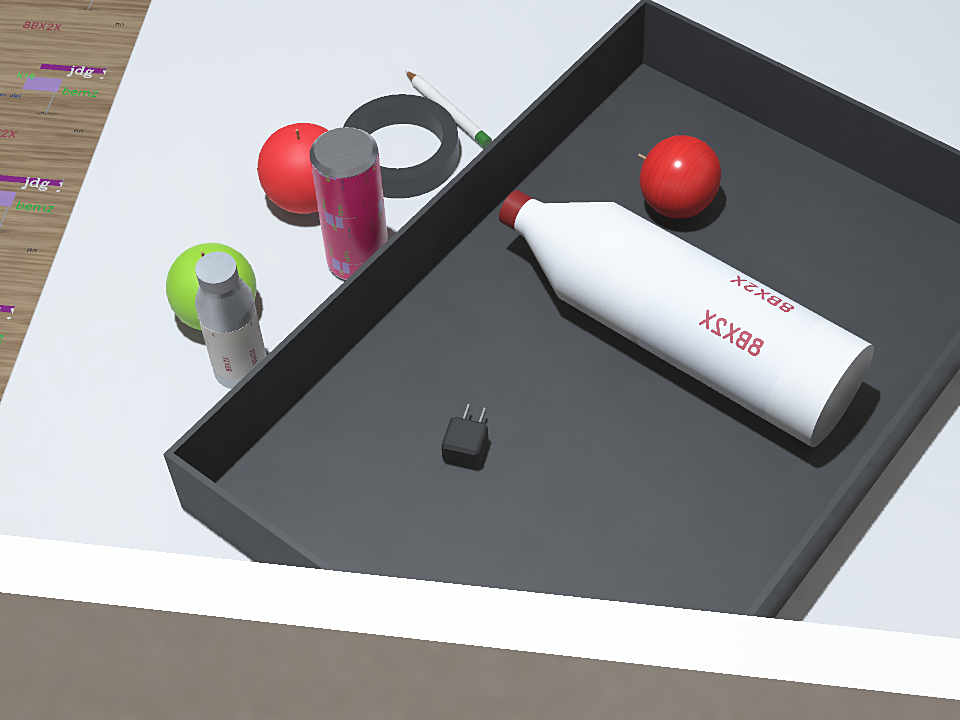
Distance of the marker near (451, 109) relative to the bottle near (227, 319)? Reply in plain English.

Around 0.34 m.

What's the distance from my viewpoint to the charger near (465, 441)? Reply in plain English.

About 1.18 m.

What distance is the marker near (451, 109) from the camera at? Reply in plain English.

That's 1.40 m.

